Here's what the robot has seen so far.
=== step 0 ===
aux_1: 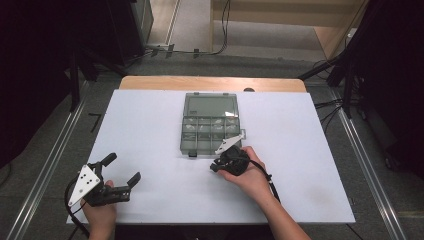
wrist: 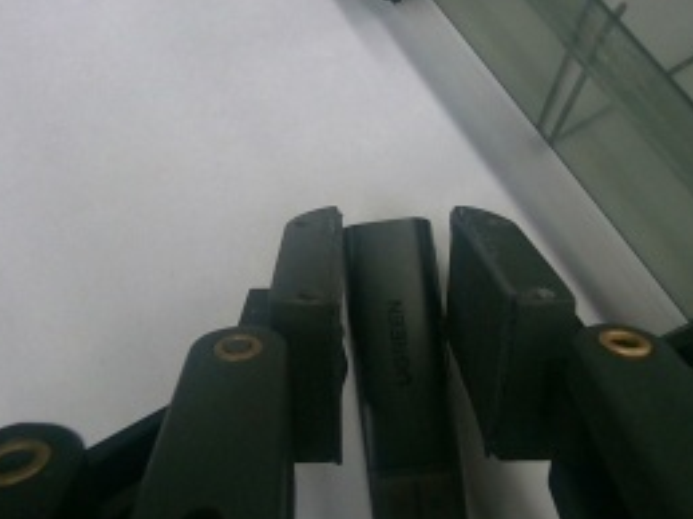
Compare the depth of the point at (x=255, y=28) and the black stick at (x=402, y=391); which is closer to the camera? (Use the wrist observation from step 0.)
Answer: The black stick at (x=402, y=391)
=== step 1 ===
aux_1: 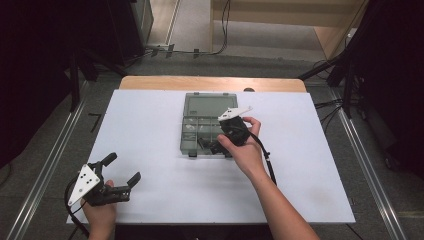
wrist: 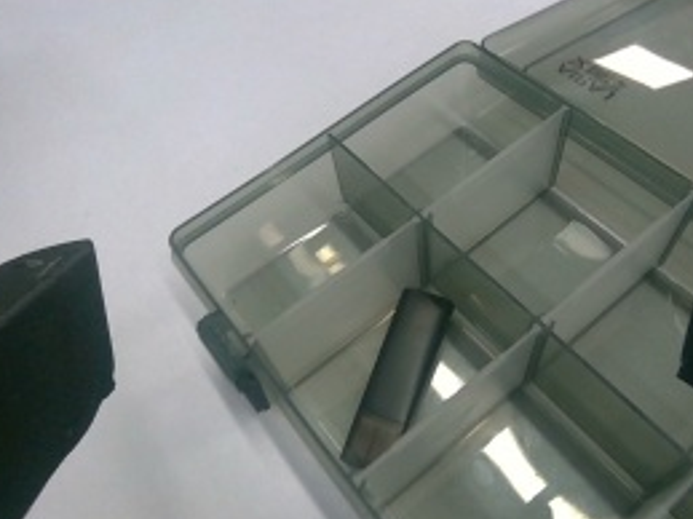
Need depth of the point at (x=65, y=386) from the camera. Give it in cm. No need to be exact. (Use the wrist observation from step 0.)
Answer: 12cm
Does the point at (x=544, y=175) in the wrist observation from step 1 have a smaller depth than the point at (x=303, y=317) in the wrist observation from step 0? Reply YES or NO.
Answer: NO
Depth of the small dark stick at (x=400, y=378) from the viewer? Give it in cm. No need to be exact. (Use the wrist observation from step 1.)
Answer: 18cm
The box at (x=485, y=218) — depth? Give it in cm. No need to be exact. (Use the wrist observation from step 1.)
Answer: 20cm
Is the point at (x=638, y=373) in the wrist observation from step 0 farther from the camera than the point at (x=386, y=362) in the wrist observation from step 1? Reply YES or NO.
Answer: NO
